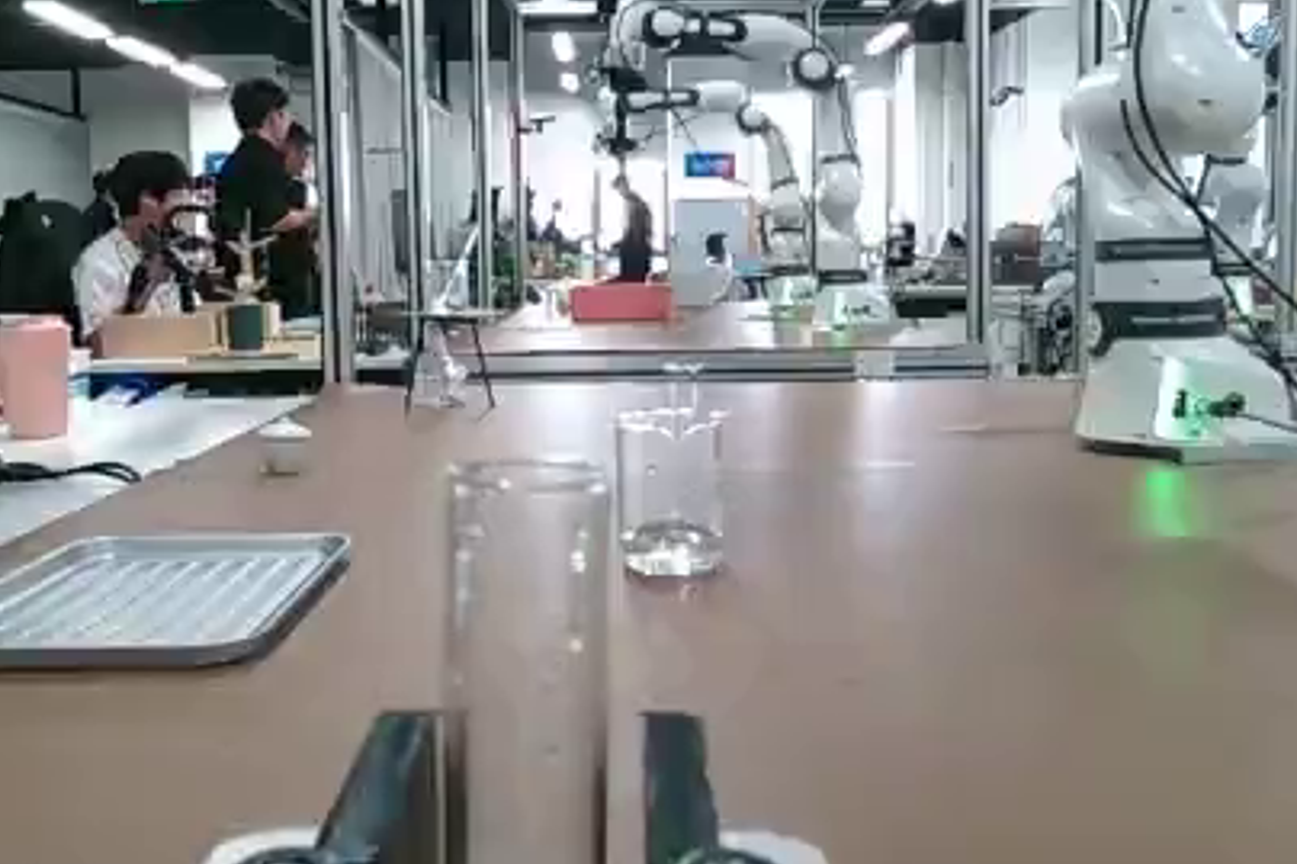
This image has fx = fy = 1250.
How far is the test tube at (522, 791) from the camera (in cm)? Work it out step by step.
Real size ~ 1.7 cm
Edge pixels: (451, 791), (605, 791)
Size in the image = 605 - 451 = 154 px
Distance = focal length * real size / size in the image = 1250 * 1.7 / 154 = 13.8 cm
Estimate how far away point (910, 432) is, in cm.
137.6
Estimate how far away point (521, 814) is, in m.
0.133
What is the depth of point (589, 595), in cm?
13.5
